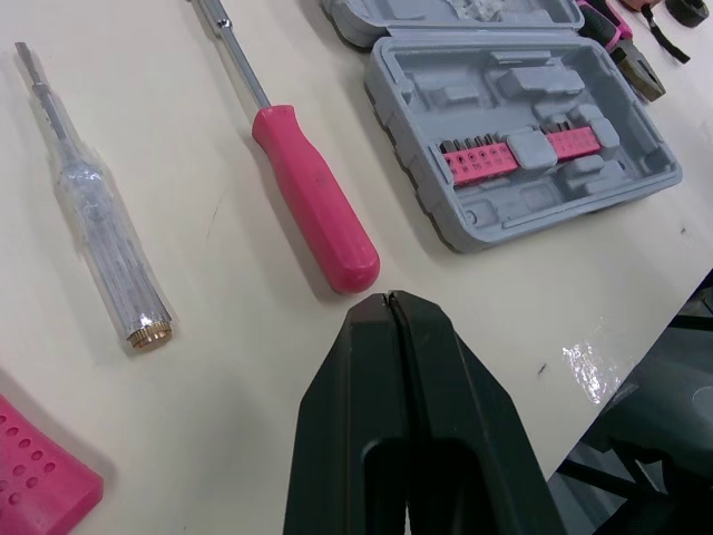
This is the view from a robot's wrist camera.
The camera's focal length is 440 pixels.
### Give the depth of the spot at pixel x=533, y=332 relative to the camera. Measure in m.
Around 0.206 meters.

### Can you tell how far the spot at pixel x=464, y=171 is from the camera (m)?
Around 0.211 meters.

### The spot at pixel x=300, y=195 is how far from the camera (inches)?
Around 6.8 inches.

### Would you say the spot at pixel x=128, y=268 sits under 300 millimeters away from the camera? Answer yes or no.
Yes.

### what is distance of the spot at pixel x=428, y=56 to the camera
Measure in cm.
Around 23.6 centimeters.

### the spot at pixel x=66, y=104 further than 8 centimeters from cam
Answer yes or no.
Yes.

